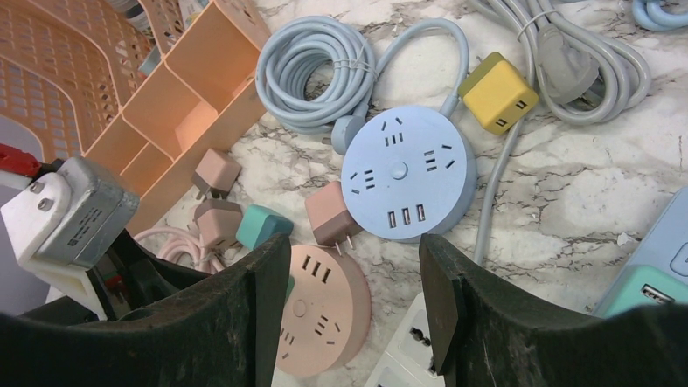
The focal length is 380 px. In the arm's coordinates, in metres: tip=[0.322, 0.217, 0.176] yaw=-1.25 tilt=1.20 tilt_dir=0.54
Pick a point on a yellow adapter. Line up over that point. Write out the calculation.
Yellow adapter: pixel (500, 98)
Where the gripper would land: (468, 267)
Gap right in the image: about 0.042 m
Gap up in the image: about 0.111 m
Image right, in the arm's axes = (cos(yaw), sin(yaw)) = (cos(-1.25), sin(-1.25)) = (0.315, -0.949)
Image up, in the arm's axes = (-sin(yaw), cos(yaw)) = (0.949, 0.315)
Move = gap right * image right + gap up * image up = 0.042 * (0.315, -0.949) + 0.111 * (0.949, 0.315) = (0.119, -0.005) m
New position = tip + move = (0.322, 0.217) + (0.119, -0.005) = (0.441, 0.212) m
Distance to move = sqrt(0.119^2 + (-0.005)^2) = 0.119 m
Lined up before moving (within 0.02 m)? 0.119 >= 0.02, so no
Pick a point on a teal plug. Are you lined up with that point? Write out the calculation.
Teal plug: pixel (263, 223)
Where the gripper would land: (468, 267)
Gap right in the image: about -0.183 m
Gap up in the image: about 0.049 m
Image right, in the arm's axes = (cos(yaw), sin(yaw)) = (cos(-1.25), sin(-1.25)) = (0.315, -0.949)
Image up, in the arm's axes = (-sin(yaw), cos(yaw)) = (0.949, 0.315)
Move = gap right * image right + gap up * image up = -0.183 * (0.315, -0.949) + 0.049 * (0.949, 0.315) = (-0.011, 0.189) m
New position = tip + move = (0.322, 0.217) + (-0.011, 0.189) = (0.311, 0.406) m
Distance to move = sqrt((-0.011)^2 + 0.189^2) = 0.189 m
Lined up (within 0.02 m)? 0.189 >= 0.02, so no
